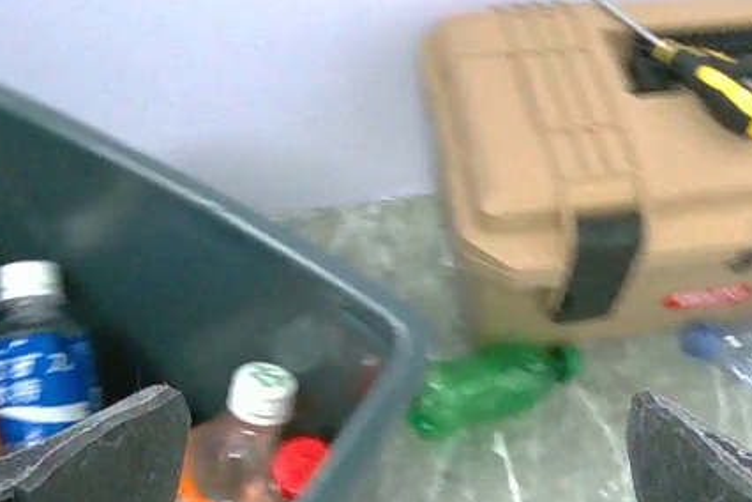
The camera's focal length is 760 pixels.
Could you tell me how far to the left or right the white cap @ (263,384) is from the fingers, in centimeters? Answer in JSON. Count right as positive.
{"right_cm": -8.1}
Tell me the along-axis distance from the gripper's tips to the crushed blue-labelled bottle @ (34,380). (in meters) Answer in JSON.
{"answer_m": 0.147}
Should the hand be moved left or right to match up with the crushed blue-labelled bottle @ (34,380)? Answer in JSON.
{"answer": "left"}
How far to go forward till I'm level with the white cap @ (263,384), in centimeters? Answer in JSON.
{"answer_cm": 13.3}
